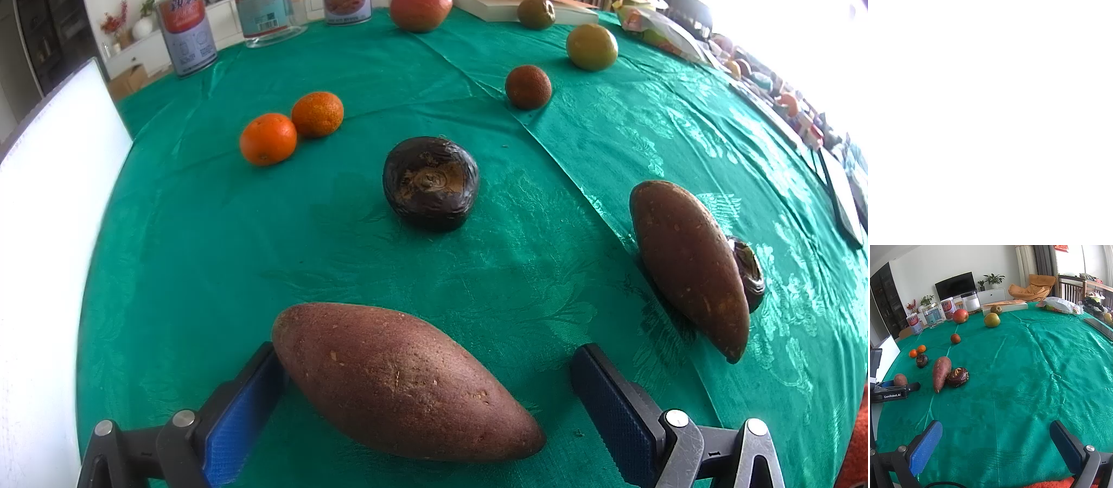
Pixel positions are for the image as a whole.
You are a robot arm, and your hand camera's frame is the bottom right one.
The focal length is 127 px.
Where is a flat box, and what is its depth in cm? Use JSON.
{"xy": [1006, 304], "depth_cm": 48.9}
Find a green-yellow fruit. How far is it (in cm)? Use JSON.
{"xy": [991, 319], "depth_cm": 36.7}
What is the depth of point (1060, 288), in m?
1.58
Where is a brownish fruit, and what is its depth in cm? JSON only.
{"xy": [996, 309], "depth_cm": 45.5}
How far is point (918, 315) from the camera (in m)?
2.30
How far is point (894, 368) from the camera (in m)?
0.36
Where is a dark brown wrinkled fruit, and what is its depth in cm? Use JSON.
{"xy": [958, 376], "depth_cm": 22.8}
